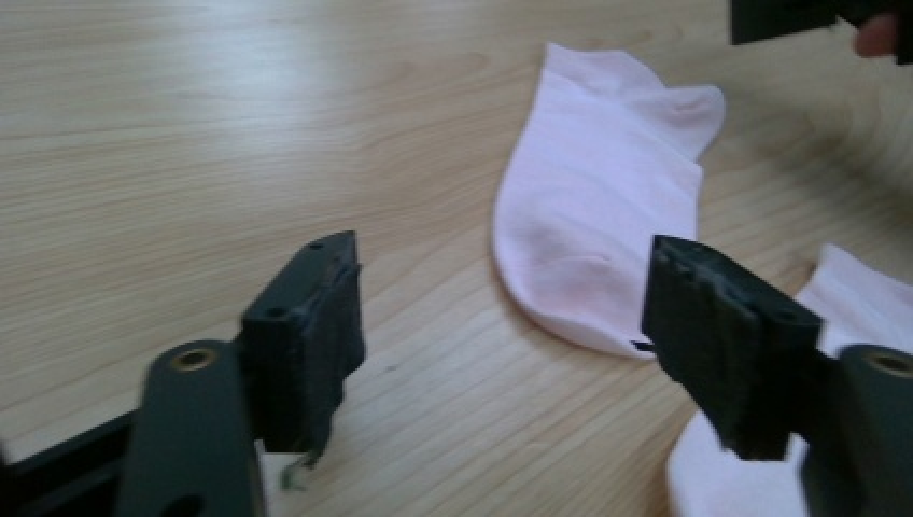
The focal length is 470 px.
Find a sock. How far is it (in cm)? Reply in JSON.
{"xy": [599, 186], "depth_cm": 20.2}
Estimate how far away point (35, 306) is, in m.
0.120
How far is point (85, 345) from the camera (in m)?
0.118
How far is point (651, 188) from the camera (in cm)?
21.0
